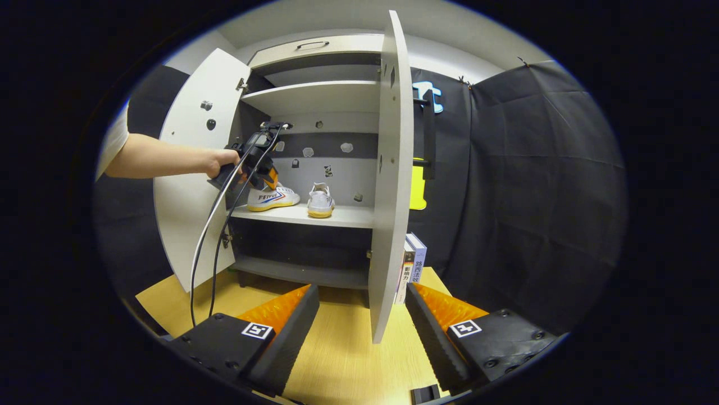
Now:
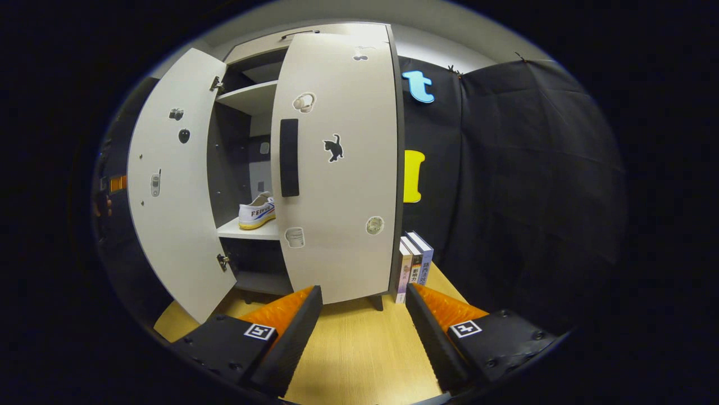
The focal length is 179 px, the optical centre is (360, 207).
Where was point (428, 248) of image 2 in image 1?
[421, 246]
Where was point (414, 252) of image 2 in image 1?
[406, 248]
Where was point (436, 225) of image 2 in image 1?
[441, 235]
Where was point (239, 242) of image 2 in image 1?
[245, 223]
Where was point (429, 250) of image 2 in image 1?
[422, 248]
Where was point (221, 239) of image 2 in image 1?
[229, 219]
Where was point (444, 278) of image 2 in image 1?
[441, 285]
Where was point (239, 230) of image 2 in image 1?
[246, 211]
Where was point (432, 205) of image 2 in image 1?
[438, 213]
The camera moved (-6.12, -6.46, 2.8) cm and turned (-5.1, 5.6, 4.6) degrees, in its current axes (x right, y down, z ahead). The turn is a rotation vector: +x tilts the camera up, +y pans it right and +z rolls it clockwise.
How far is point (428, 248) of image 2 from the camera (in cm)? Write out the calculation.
Same point in image 1: (421, 246)
Lens distortion: too large to triangulate
Depth by eye ~ 50.2 cm
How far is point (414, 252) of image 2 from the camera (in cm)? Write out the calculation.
Same point in image 1: (406, 248)
Lens distortion: too large to triangulate
Depth by eye ~ 50.6 cm
